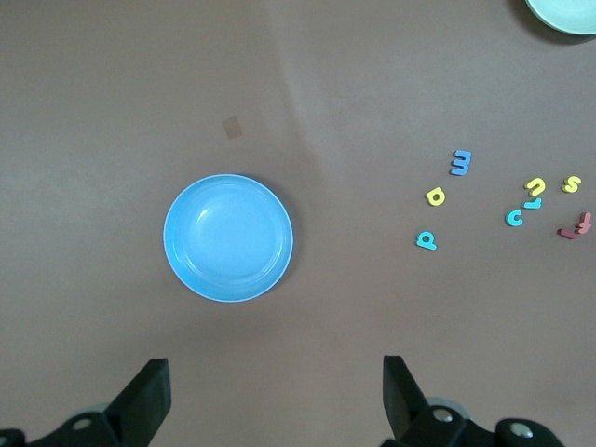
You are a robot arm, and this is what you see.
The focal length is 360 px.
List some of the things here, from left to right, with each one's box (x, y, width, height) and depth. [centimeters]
1. blue plate: [164, 174, 129, 128], 56.8 cm
2. blue plastic letter: [415, 231, 22, 20], 56.8 cm
3. yellow plastic letter: [426, 187, 20, 20], 55.8 cm
4. blue plastic letter: [450, 150, 22, 26], 54.7 cm
5. blue plastic letter: [506, 210, 17, 16], 55.7 cm
6. blue plastic letter: [522, 197, 20, 13], 55.2 cm
7. yellow plastic letter: [524, 178, 22, 18], 54.9 cm
8. yellow plastic letter: [562, 176, 19, 18], 54.6 cm

